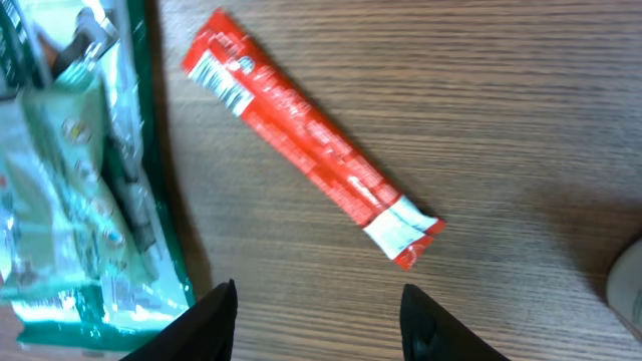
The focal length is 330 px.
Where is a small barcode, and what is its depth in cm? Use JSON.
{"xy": [211, 75], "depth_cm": 15.4}
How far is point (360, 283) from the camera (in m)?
0.19
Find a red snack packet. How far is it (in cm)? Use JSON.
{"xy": [228, 65], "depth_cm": 15.1}
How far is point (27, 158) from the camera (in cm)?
14.8
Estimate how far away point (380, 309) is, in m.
0.19
